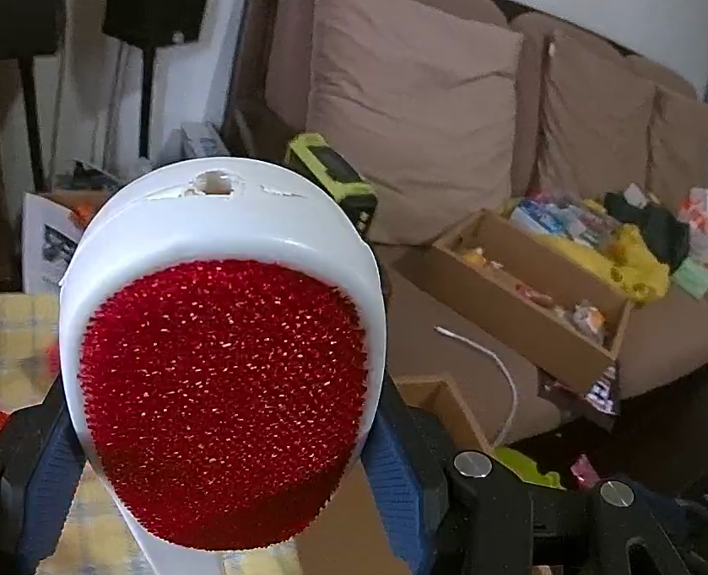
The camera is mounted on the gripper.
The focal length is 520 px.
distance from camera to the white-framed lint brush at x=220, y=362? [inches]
3.1 inches
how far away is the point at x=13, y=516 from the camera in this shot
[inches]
2.3 inches
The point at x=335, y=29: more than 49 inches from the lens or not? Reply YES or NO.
NO
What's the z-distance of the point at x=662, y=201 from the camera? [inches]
54.7 inches
